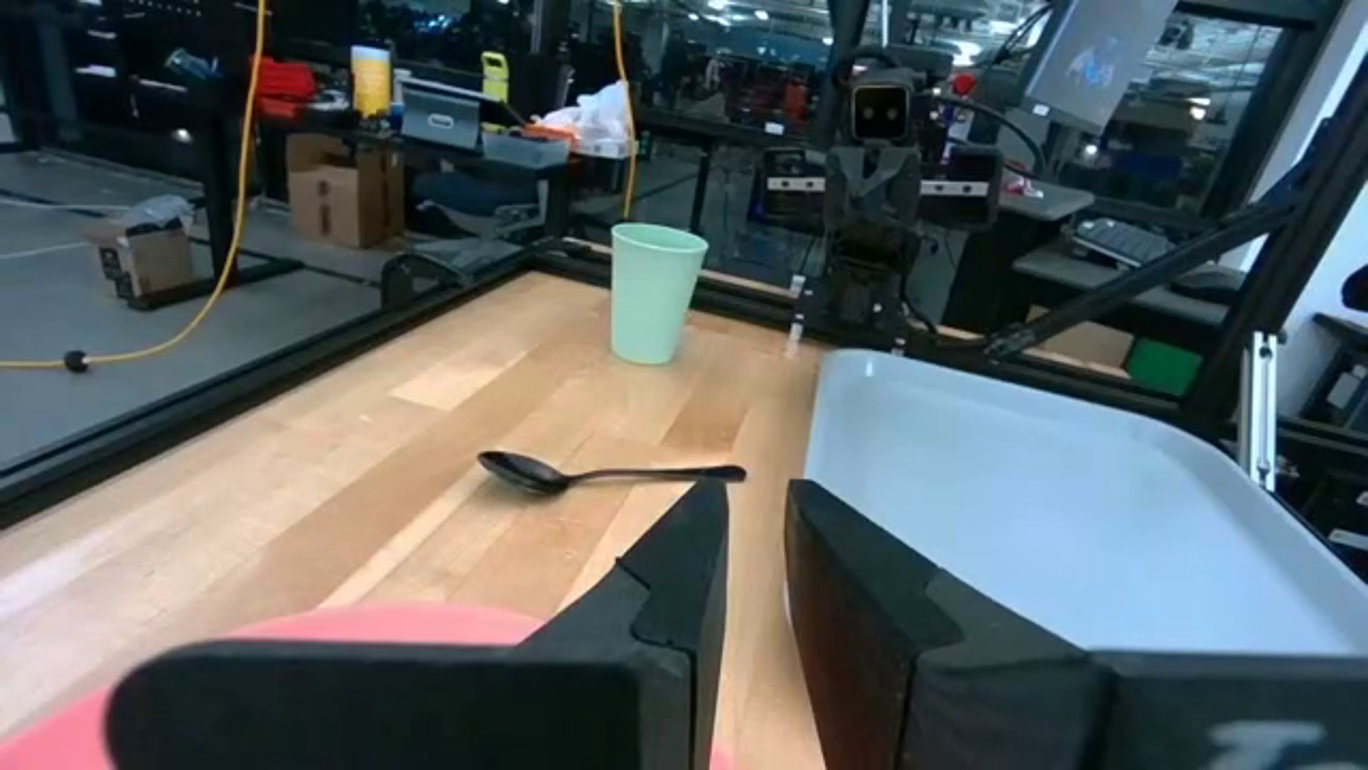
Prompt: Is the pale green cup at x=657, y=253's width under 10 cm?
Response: Yep

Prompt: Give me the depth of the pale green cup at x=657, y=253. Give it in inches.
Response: About 22.2 in

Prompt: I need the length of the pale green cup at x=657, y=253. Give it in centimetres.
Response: About 12.0 cm

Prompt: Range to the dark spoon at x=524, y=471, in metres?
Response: About 0.399 m

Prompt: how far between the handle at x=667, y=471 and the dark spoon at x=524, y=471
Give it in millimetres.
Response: About 95 mm

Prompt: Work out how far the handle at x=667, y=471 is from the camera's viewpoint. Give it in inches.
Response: About 17.6 in

